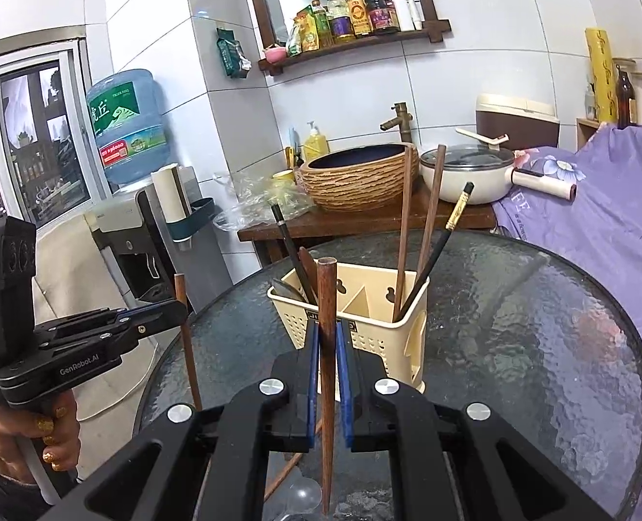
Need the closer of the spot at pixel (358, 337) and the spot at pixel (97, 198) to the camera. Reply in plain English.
The closer one is the spot at pixel (358, 337).
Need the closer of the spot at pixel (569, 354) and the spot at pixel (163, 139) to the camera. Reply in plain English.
The closer one is the spot at pixel (569, 354).
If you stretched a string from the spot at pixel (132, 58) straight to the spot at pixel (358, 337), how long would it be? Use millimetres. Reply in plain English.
Just about 1289 mm.
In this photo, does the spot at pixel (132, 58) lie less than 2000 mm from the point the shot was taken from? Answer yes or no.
yes
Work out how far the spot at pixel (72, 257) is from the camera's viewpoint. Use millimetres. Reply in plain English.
The camera is 801 mm from the spot at pixel (72, 257).
